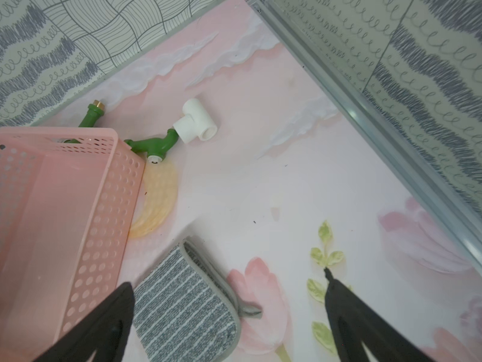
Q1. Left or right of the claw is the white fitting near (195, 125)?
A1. Left.

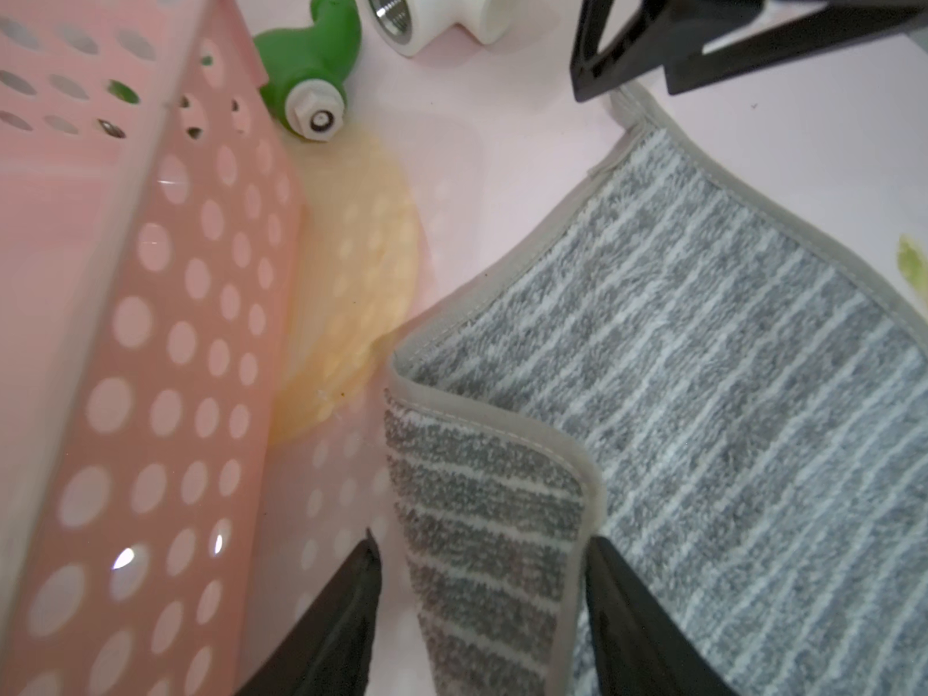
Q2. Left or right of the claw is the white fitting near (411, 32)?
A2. Left.

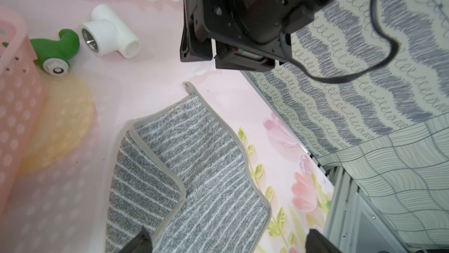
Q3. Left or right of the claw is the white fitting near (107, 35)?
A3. Left.

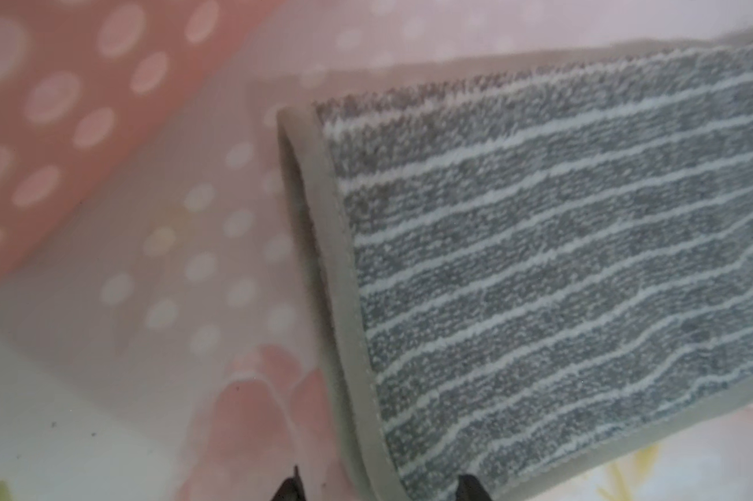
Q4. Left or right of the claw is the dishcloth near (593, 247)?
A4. Right.

